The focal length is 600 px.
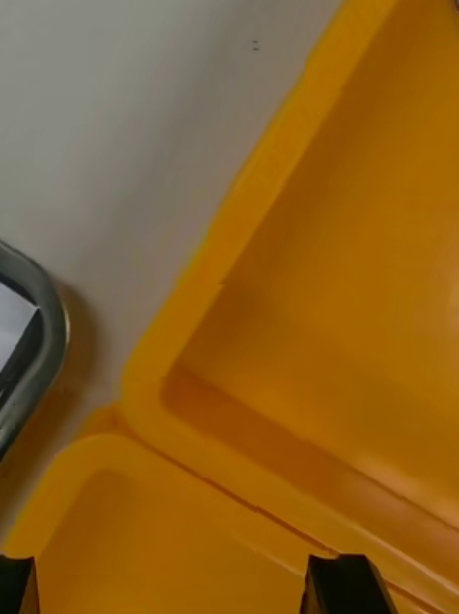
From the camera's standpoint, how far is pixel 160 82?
0.283 metres

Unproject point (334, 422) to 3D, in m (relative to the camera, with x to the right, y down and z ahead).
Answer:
(0.053, 0.059, 0.314)

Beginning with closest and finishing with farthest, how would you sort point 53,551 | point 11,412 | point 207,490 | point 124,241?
point 207,490 → point 11,412 → point 124,241 → point 53,551

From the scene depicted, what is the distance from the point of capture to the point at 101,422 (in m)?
0.294

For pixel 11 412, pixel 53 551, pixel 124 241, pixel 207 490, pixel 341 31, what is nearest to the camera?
pixel 341 31

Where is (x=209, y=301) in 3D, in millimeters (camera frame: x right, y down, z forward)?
(-8, -2, 234)

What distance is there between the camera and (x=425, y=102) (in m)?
0.294

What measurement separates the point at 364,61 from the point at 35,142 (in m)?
0.164

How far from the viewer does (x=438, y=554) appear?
28.0 centimetres

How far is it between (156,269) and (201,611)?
18.5 cm

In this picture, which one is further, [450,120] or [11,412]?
[450,120]

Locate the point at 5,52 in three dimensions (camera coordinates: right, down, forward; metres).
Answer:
(-0.108, -0.123, 0.274)

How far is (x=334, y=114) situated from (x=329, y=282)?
0.268 feet

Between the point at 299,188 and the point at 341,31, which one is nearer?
the point at 341,31

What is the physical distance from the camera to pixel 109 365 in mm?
301

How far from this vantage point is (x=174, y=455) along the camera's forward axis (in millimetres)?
243

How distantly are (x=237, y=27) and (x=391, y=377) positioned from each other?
189 mm

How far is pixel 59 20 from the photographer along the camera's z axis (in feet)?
0.899

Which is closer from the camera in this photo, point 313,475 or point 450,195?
point 313,475

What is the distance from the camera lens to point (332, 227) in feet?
0.981

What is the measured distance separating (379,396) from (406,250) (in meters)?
0.075

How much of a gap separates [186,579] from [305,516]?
0.348ft

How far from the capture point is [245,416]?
298 mm
